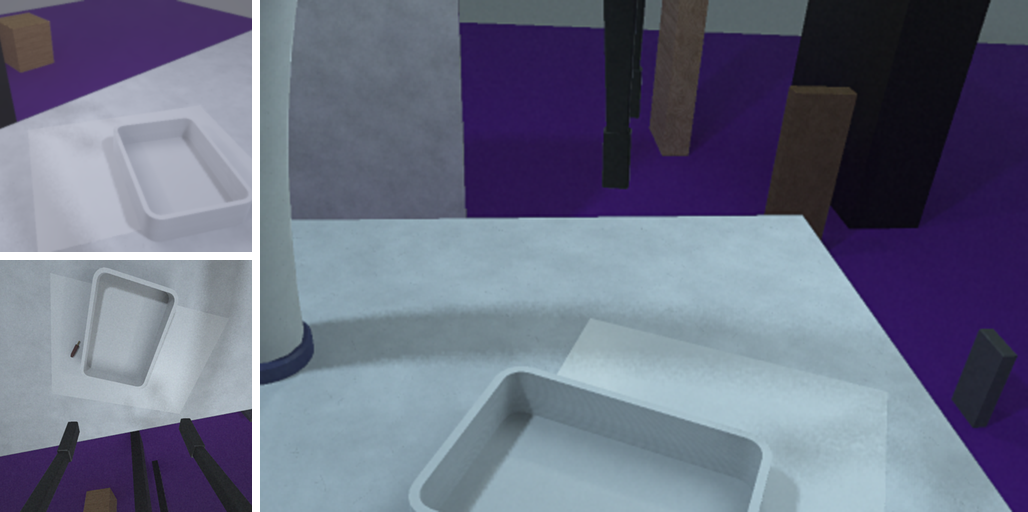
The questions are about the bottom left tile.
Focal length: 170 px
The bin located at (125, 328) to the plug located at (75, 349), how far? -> Around 5.7in.
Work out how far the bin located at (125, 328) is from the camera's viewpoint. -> Around 16.8in.
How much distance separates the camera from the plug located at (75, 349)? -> Around 17.6in.
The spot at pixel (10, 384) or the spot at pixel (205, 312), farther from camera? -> The spot at pixel (10, 384).
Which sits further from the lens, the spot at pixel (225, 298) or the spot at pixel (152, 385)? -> The spot at pixel (152, 385).
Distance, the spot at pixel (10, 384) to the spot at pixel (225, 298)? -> Around 25.0in.
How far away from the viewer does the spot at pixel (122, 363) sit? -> Around 18.9in.
